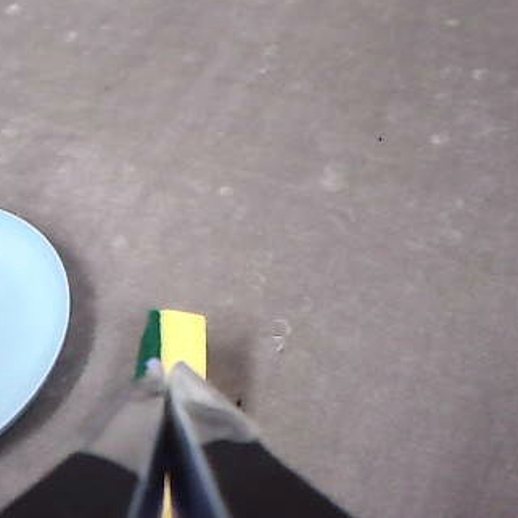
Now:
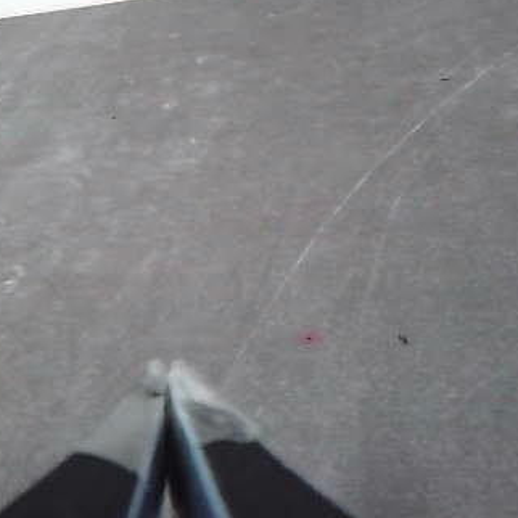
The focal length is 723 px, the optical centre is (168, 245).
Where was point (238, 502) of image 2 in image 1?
on the gripper
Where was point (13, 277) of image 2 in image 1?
[281, 333]
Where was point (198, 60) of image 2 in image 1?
[475, 74]
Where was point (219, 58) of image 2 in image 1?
[499, 81]
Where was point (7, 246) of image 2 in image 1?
[275, 290]
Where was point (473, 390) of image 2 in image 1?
out of view
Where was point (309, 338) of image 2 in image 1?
out of view
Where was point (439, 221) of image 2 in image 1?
out of view
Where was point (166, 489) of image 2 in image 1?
on the gripper
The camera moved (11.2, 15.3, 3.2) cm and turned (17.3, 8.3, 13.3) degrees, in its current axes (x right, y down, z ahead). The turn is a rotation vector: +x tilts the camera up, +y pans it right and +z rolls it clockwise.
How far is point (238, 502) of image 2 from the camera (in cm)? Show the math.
Match in image 1: it moves with the camera, so can't triangulate
Depth by eye ~ 8.4 cm
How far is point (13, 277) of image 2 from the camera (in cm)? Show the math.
Match in image 1: (281, 333)
Lens distortion: small
Without the rotation = (281, 333) rotated by (-17.3, -8.3, -13.3) degrees = (225, 547)
Parallax in y = 547 - 277 = 270 px
Pixels from centre = 547 - 245 = 302 px
Depth = (focal length * move down - pixels from centre * move ahead) / parallax = (723 * 15.3 - 302 * 3.2) / 270 = (11061.9 - 966.4) / 270 = 10095.5 / 270 = 37.4 cm
